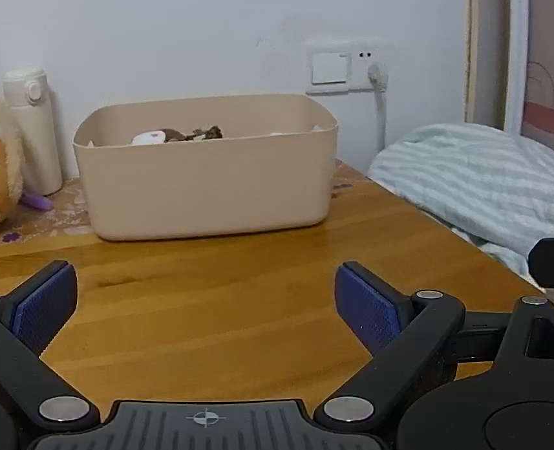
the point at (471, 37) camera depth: 91.6 cm
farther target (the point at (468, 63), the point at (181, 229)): The point at (468, 63)
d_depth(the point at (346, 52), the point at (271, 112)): 13.3 cm
